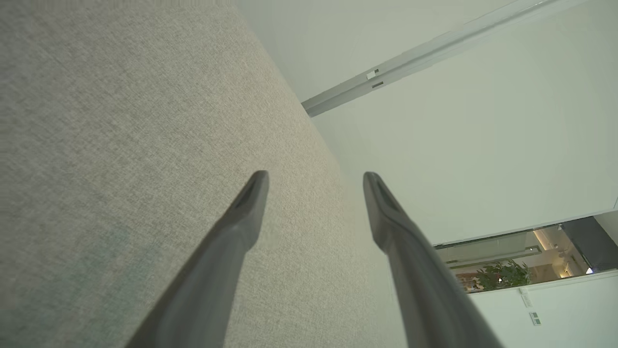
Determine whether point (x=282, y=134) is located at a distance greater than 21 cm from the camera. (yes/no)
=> yes
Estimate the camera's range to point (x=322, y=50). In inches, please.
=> 25.9 in
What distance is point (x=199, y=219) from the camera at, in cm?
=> 17.0 cm
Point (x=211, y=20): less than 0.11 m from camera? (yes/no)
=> no
